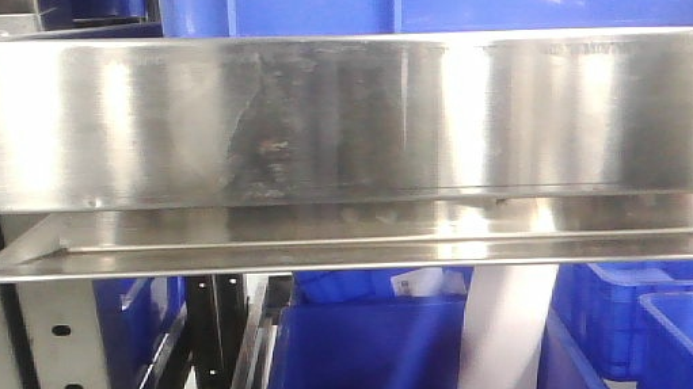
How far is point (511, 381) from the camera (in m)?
0.87
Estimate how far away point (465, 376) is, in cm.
90.3
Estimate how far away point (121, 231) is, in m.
0.31
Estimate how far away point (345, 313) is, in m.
0.90
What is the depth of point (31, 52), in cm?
26.0
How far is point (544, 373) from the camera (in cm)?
84.8
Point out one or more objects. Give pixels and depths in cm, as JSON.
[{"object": "blue crate", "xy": [602, 302], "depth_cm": 101.3}, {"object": "blue bin with red bag", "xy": [330, 362], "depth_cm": 90.7}, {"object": "perforated steel shelf post", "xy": [33, 378], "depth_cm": 46.0}]
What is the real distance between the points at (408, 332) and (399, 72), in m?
0.67
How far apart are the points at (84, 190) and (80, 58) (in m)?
0.05
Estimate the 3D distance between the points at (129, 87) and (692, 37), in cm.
22.8
